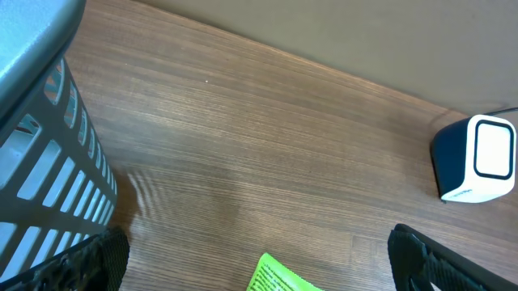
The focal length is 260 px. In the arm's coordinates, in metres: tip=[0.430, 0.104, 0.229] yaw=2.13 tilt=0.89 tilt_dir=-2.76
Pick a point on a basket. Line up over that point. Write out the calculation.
Basket: at (56, 162)
Where the gripper would land: (213, 254)
Error right in the picture ≈ -0.096 m
Error up in the picture ≈ 0.037 m
Picture right, in the arm's axes = (cos(yaw), sin(yaw)) = (cos(2.13), sin(2.13)) = (-0.531, 0.848)
Picture up, in the arm's axes = (-sin(yaw), cos(yaw)) = (-0.848, -0.531)
Move = error right × picture right + error up × picture up = -0.096 × (-0.531, 0.848) + 0.037 × (-0.848, -0.531) = (0.020, -0.101) m
Goal = tip + move = (0.430, 0.104) + (0.020, -0.101) = (0.450, 0.003) m
Length of the move = √(0.020² + (-0.101)²) = 0.103 m
Lined up before the move (within 0.02 m)? 0.103 ≥ 0.02, so no
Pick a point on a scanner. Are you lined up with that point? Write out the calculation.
Scanner: at (478, 158)
Where the gripper would land: (213, 254)
Error right in the picture ≈ 0.359 m
Error up in the picture ≈ 0.131 m
Picture right, in the arm's axes = (cos(yaw), sin(yaw)) = (cos(2.13), sin(2.13)) = (-0.531, 0.848)
Picture up, in the arm's axes = (-sin(yaw), cos(yaw)) = (-0.848, -0.531)
Move = error right × picture right + error up × picture up = 0.359 × (-0.531, 0.848) + 0.131 × (-0.848, -0.531) = (-0.302, 0.235) m
Goal = tip + move = (0.430, 0.104) + (-0.302, 0.235) = (0.128, 0.339) m
Length of the move = √((-0.302)² + 0.235²) = 0.383 m
Lined up (within 0.02 m)? 0.383 ≥ 0.02, so no
